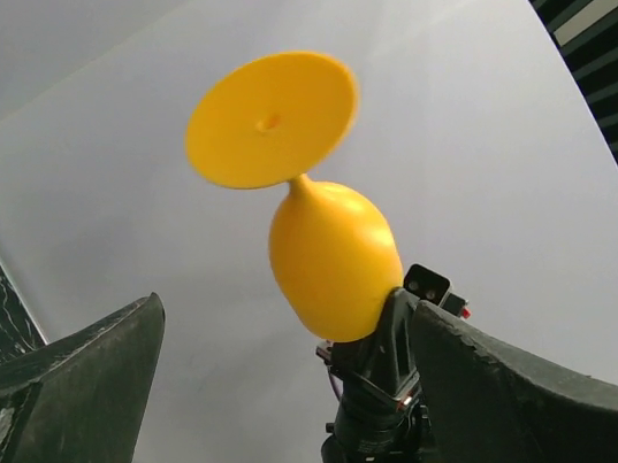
farther item, point <152, 355> vs point <277, 84> = Point <277, 84>.
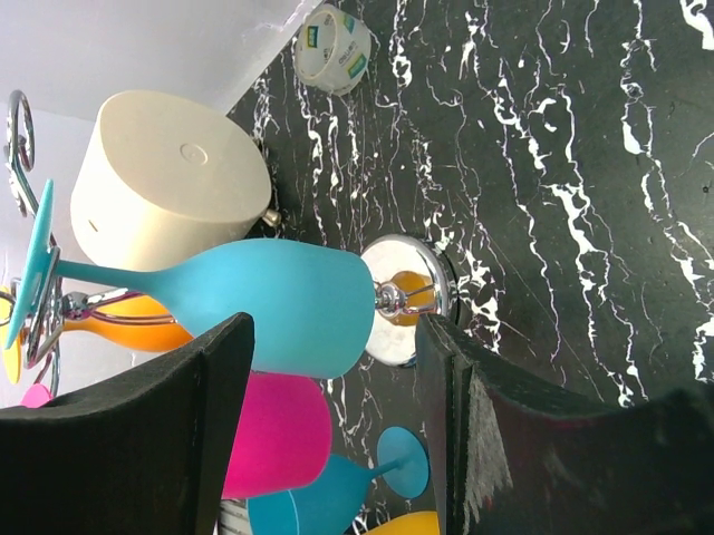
farther item, point <652, 212> vs point <510, 125> = Point <510, 125>.
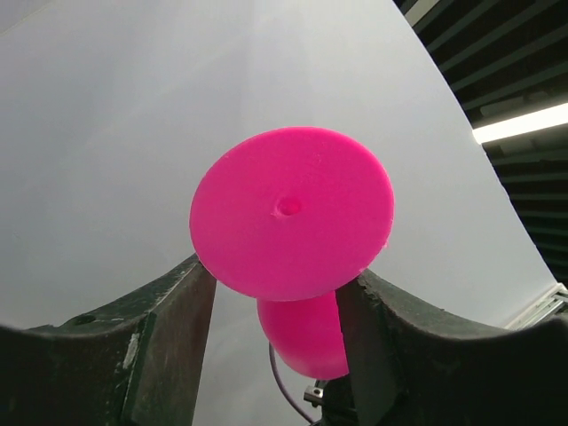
farther item, point <332, 66> vs point <552, 182> = Point <552, 182>.
